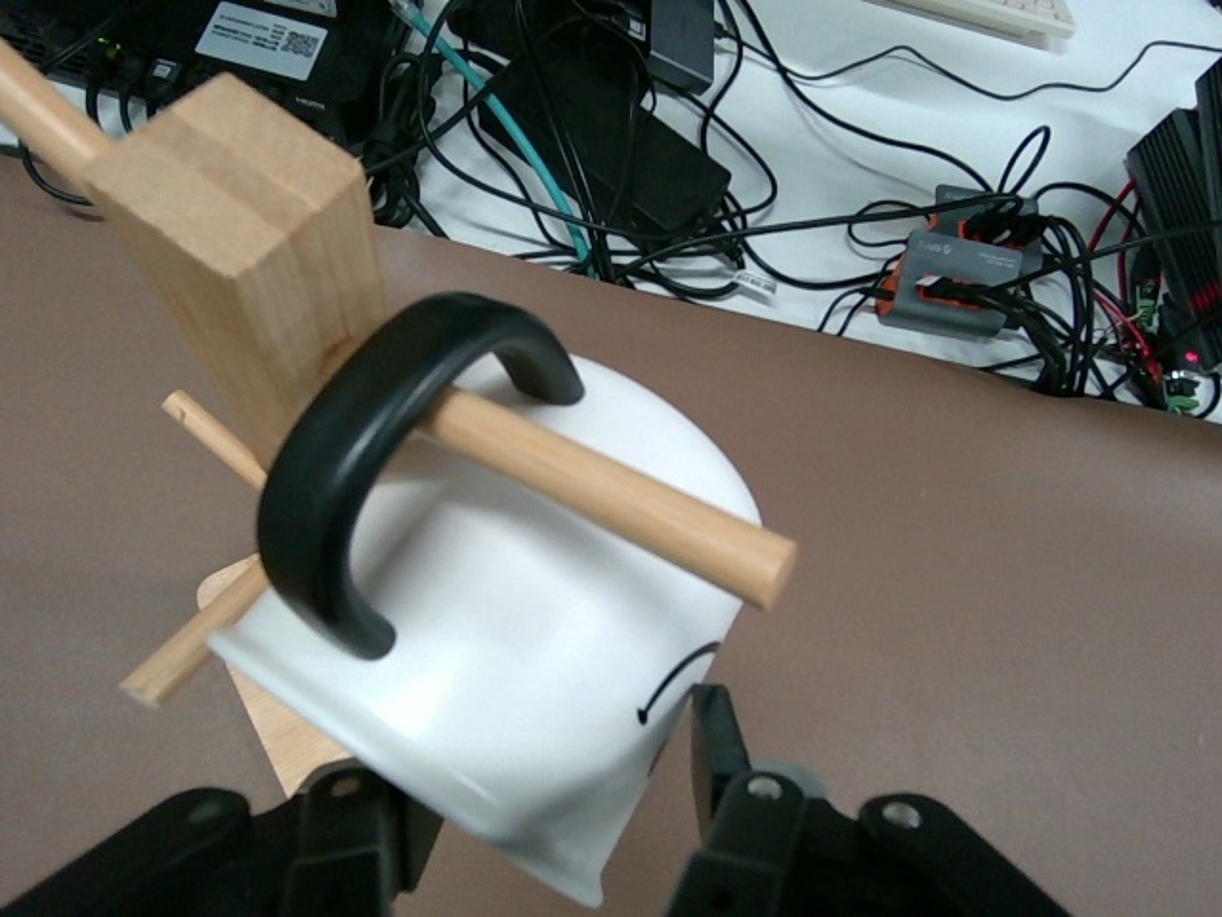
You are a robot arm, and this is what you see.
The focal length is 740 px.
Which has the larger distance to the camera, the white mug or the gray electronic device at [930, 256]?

The gray electronic device

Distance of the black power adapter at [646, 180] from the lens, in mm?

528 mm

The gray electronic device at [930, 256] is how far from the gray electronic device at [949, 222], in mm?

59 mm

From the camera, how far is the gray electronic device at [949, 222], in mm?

572 mm

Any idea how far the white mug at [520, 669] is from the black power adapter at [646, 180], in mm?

471 mm

